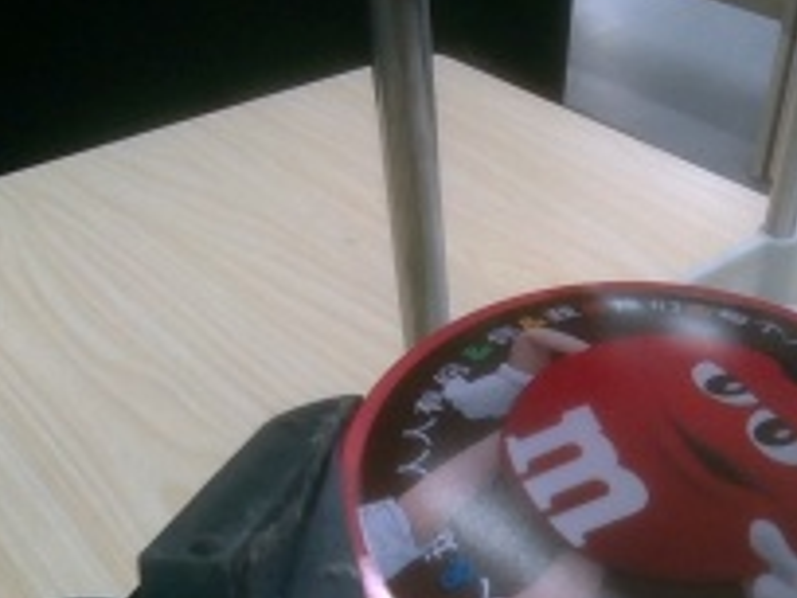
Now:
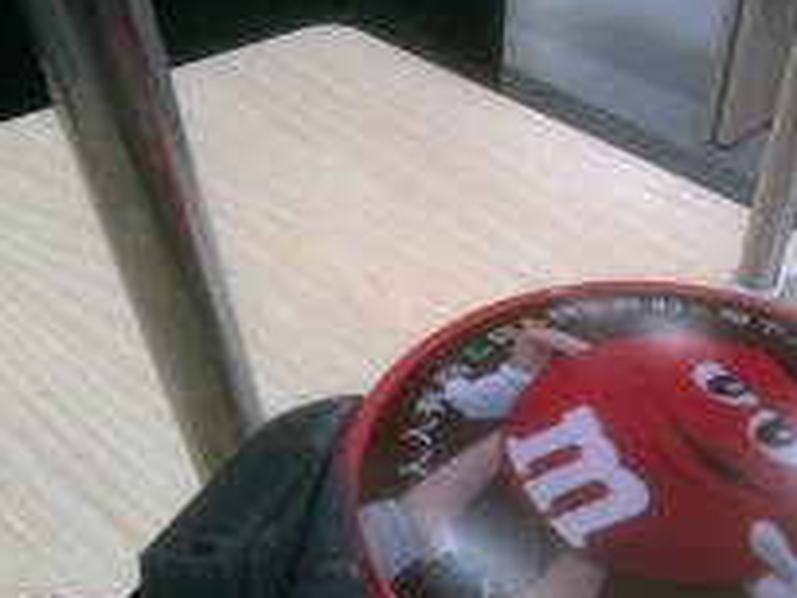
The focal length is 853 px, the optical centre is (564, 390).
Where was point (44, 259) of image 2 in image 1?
[205, 229]
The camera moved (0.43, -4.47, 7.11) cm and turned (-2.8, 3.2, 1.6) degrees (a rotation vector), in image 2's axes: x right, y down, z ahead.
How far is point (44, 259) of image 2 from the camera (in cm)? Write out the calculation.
Same point in image 1: (205, 229)
Lens distortion: small
With the camera's turn undone = (205, 229) rotated by (2.8, -3.2, -1.6) degrees = (138, 192)
Parallax in x = 138 − 44 = 94 px
Pixels from centre = 138 − 564 = -426 px
Depth = (focal length × move right − pixels from centre × move ahead) ÷ parallax = (853 × 0.43 − (-426) × 7.11) ÷ 94 = (366.79 − (-3028.86)) ÷ 94 = 3395.65 ÷ 94 = 36.1 cm
